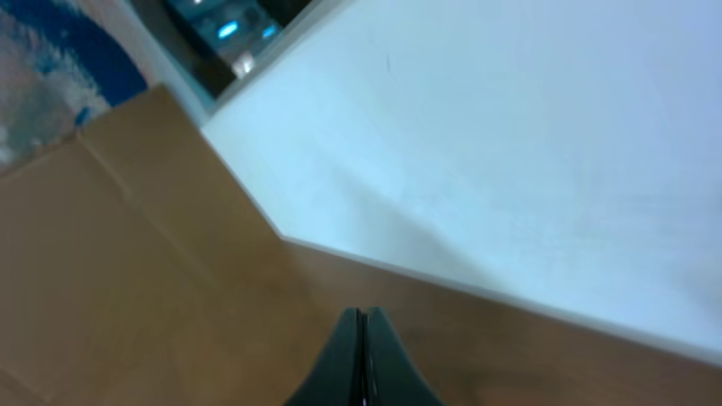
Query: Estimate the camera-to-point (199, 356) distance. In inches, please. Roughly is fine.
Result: 28 inches.
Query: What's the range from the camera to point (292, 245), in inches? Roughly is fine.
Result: 36 inches.
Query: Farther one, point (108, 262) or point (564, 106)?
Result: Point (108, 262).
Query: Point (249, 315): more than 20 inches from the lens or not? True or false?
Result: True.
